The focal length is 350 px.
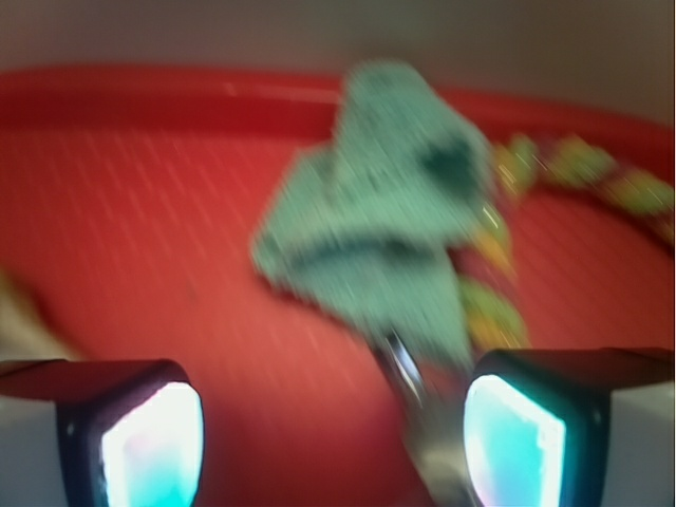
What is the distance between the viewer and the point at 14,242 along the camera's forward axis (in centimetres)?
11.0

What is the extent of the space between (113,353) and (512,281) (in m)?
0.130

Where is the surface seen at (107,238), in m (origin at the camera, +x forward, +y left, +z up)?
(0.113, 0.071, 0.007)

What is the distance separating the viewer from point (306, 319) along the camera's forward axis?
0.108 m

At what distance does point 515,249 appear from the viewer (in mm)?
120

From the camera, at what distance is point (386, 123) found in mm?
94

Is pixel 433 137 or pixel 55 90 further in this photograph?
pixel 55 90

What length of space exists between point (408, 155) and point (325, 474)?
8.9 cm

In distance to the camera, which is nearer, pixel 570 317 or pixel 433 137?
pixel 433 137

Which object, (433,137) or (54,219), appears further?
(54,219)

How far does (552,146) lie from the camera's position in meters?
0.121

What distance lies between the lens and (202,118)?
12.3cm

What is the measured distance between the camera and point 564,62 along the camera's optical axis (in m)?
0.113

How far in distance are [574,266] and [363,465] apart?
0.323 ft

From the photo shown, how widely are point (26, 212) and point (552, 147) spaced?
18.9cm

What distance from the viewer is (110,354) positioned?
10.1 centimetres

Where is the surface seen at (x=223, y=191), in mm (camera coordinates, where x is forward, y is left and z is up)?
(120, 34, 23)

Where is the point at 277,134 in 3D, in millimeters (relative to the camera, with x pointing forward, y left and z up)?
(126, 16, 45)

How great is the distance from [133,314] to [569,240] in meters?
0.152

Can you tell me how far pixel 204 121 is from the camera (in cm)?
12.4

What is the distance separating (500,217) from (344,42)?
7.8cm
